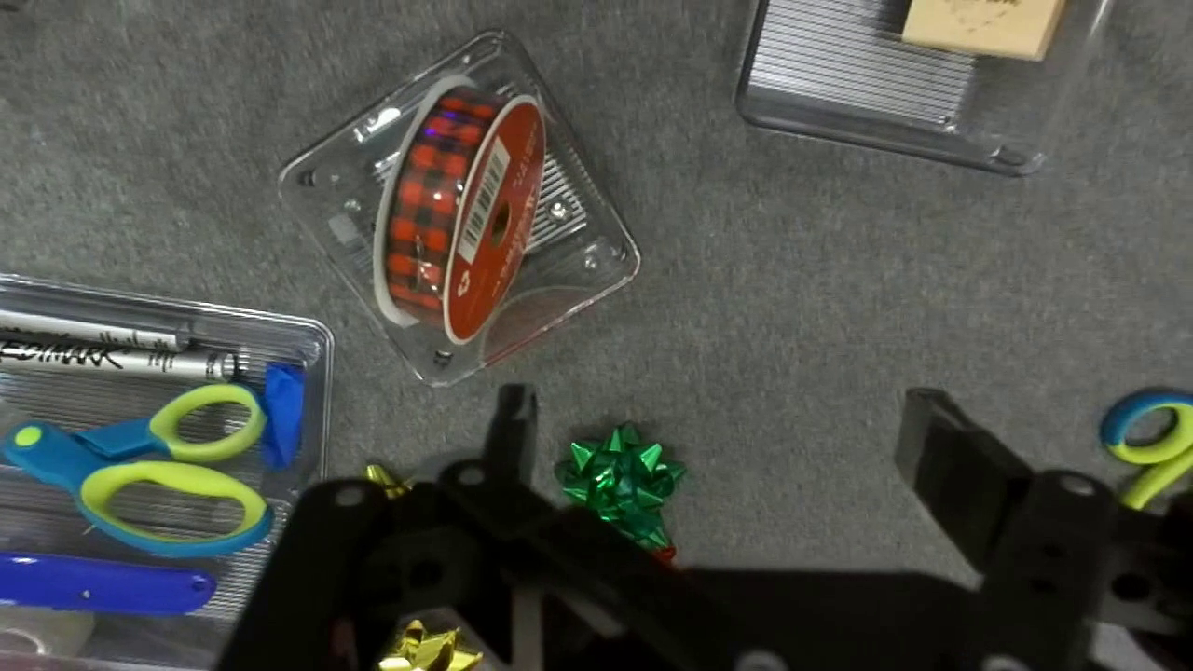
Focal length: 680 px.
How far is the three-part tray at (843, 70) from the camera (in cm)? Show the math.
Actual size ~ 15.3 cm
Edges: (738, 88), (1074, 88)
Apparent size = 1074 - 738 = 336 px
Depth = focal length * actual size / apparent size = 680 * 15.3 / 336 = 31.0 cm
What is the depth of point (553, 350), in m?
0.350
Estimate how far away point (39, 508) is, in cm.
31.4
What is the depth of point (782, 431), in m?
0.374
